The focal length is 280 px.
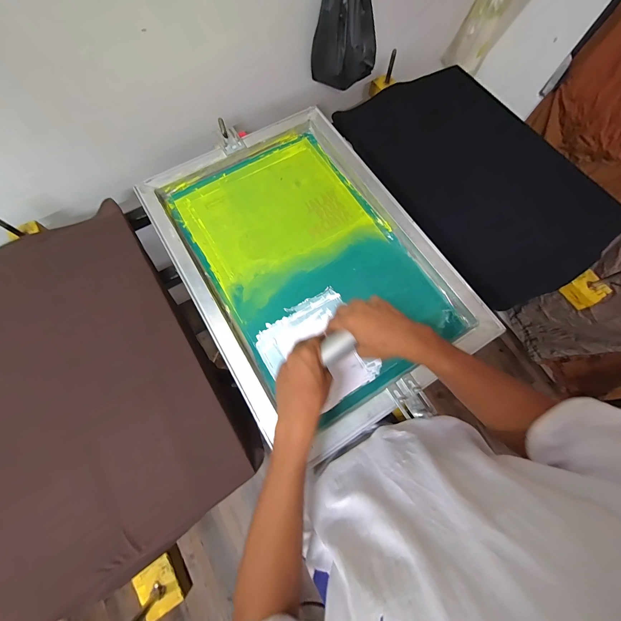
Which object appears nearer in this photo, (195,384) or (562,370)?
(195,384)

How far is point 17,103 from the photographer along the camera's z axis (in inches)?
22.52

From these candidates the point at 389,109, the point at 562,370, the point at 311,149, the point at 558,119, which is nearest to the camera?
the point at 389,109

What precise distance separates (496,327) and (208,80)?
0.857 meters

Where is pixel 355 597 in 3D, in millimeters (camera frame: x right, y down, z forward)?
(33, 215, 210)

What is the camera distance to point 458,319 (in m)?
0.553

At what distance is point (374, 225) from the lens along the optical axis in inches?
24.14

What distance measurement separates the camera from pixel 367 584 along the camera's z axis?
0.698 ft

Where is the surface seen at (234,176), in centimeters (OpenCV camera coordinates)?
(-17.3, -30.5, 63.7)

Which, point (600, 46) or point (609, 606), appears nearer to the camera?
point (609, 606)

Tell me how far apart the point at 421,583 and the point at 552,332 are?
1301mm

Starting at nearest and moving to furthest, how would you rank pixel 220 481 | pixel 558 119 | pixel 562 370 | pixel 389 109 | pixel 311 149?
pixel 220 481
pixel 389 109
pixel 311 149
pixel 558 119
pixel 562 370

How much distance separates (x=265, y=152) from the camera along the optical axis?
675mm

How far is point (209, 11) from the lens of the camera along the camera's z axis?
599mm

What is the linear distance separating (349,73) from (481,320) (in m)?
0.660

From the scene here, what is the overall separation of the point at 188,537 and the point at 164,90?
1.536 m

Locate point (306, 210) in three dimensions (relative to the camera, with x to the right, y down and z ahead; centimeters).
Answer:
(-1.0, -22.3, 62.0)

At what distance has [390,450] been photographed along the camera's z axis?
363 mm

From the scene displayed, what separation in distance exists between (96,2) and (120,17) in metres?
0.038

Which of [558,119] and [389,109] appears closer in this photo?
[389,109]

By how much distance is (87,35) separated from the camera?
0.555 meters

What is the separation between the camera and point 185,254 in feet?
1.830

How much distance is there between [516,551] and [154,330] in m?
0.624
